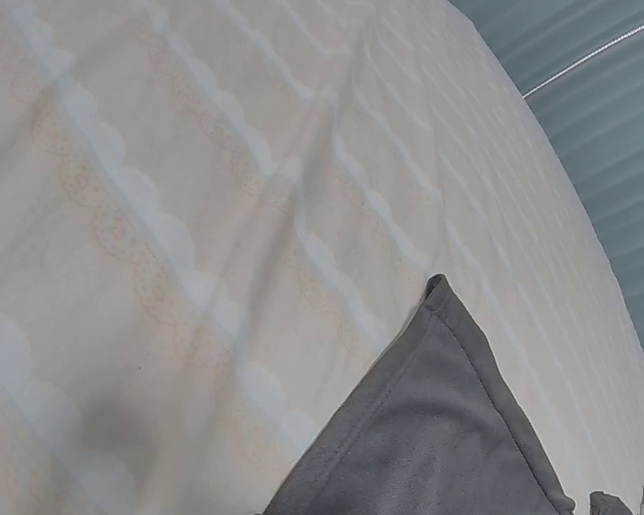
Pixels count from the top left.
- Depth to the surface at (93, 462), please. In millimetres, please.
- 96 millimetres
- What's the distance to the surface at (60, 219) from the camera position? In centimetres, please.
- 12.7 centimetres
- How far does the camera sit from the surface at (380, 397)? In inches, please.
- 7.0 inches
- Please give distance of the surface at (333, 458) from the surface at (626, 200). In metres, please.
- 1.651 metres
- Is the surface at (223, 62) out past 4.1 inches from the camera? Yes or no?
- yes
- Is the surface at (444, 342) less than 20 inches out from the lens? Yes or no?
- yes
